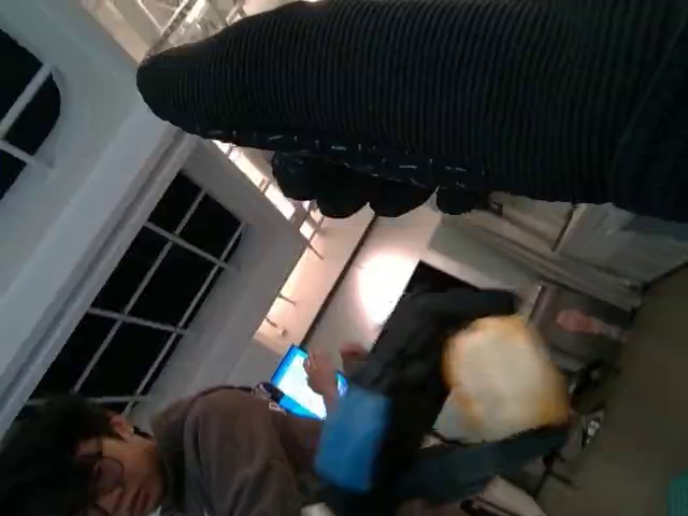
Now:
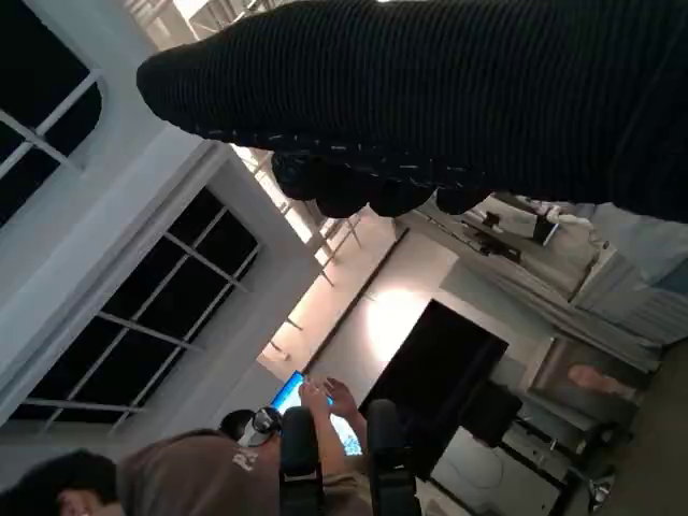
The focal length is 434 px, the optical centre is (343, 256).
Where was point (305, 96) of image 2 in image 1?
on the gripper
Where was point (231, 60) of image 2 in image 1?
on the gripper
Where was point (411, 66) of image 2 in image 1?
on the gripper
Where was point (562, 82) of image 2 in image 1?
on the gripper
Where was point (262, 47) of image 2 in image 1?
on the gripper
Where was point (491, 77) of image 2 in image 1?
on the gripper
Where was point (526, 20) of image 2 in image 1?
on the gripper
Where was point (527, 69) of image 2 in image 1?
on the gripper
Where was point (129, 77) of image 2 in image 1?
[86, 68]
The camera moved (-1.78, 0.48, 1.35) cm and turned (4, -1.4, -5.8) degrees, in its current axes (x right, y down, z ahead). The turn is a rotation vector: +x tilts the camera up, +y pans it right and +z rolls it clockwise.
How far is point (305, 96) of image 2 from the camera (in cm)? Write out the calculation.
In image 1: it moves with the camera, so can't triangulate
Depth ≈ 7.0 cm
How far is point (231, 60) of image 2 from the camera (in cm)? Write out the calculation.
In image 1: it moves with the camera, so can't triangulate
Depth ≈ 7.5 cm
